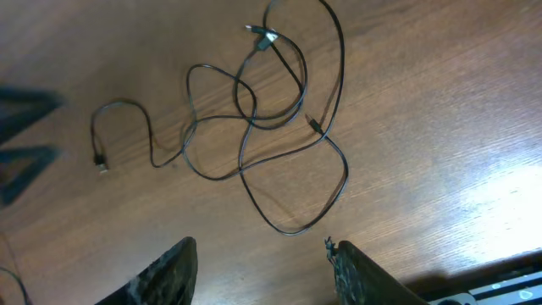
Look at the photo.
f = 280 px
Question: Camera distance of the point at <368, 173>? Reply in plain English.
Answer: That's 13.6 inches.

Question: Camera distance of the point at <116, 180>? Reply in plain English.
Answer: That's 17.8 inches.

Question: Camera distance of the point at <114, 233>? Reply in plain English.
Answer: That's 18.1 inches.

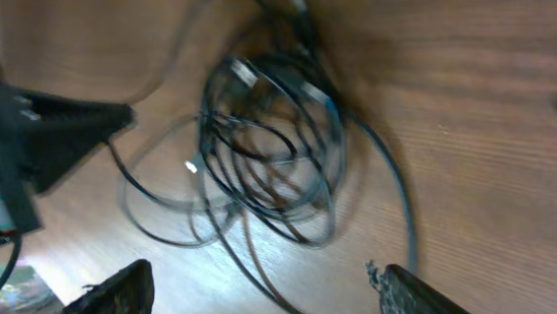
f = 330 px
Question: Camera distance of the point at <519, 51>? Reply in plain English.
Answer: That's 5.5 inches.

Question: Camera distance of the point at <431, 204>? Reply in plain English.
Answer: That's 6.6 inches.

Question: Camera distance of the point at <80, 309>? Reply in plain English.
Answer: That's 2.5 inches.

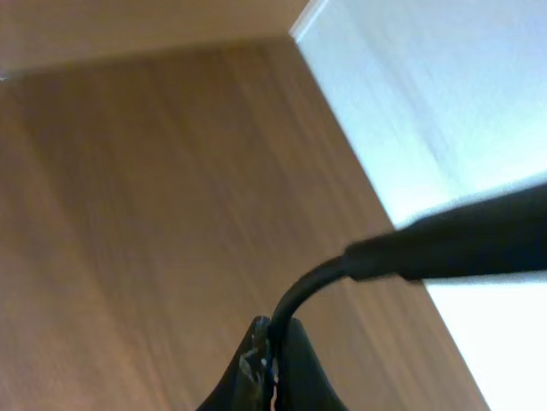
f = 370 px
Question: Camera distance of the point at <500, 312>? Reply in plain English.
Answer: That's 20.1 inches.

Question: Camera distance of the point at <238, 162>? Reply in plain English.
Answer: That's 19.7 inches.

Question: Camera distance of the point at <123, 75>? Reply in plain English.
Answer: That's 18.2 inches.

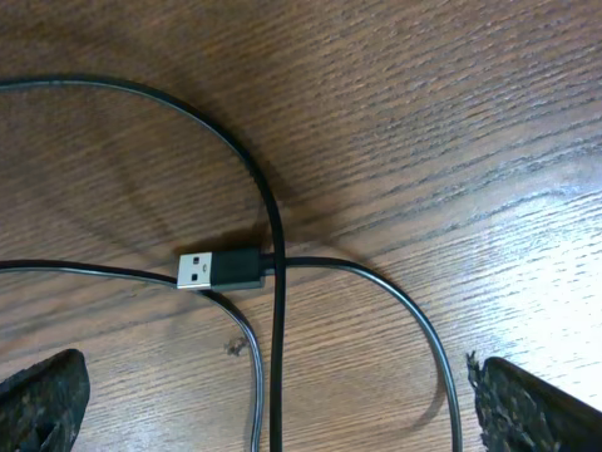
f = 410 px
Question: Camera distance of the point at <211, 401>? Reply in plain English.
Answer: That's 6.5 inches.

Question: Camera distance of the point at <59, 148>? Reply in plain English.
Answer: That's 5.2 inches.

Question: Camera distance of the point at <128, 355>? Reply in plain English.
Answer: That's 6.3 inches.

